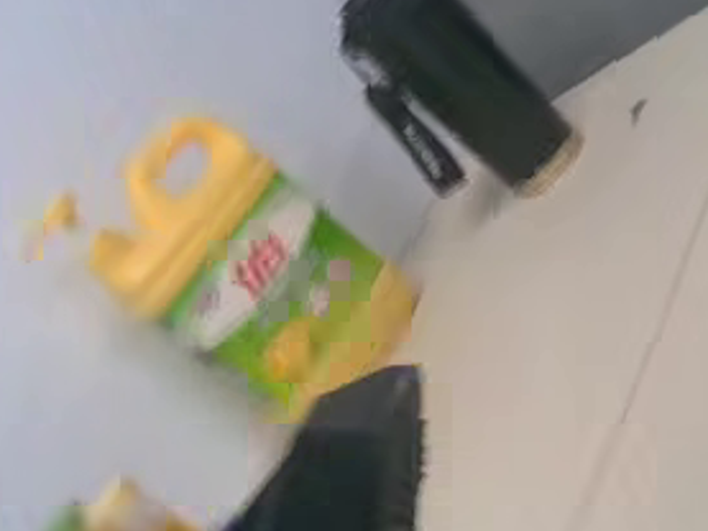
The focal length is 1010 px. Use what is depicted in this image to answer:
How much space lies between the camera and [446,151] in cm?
72.7

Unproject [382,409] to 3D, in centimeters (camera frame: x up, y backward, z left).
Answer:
(-1.3, -8.9, -0.3)

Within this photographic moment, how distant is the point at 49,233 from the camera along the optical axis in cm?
73.6

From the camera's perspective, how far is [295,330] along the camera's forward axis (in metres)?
0.69

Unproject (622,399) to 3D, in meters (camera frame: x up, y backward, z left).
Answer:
(-0.058, -0.422, -0.115)

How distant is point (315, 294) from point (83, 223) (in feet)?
0.58

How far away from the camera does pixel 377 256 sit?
2.428 ft

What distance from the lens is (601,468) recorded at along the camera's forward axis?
1.306 feet

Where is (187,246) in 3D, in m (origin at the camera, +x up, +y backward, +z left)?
(0.011, -0.681, 0.106)

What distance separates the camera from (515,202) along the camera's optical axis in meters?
0.73

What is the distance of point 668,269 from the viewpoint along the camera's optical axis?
472 mm

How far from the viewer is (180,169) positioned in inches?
29.66

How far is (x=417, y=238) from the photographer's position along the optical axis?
864 mm
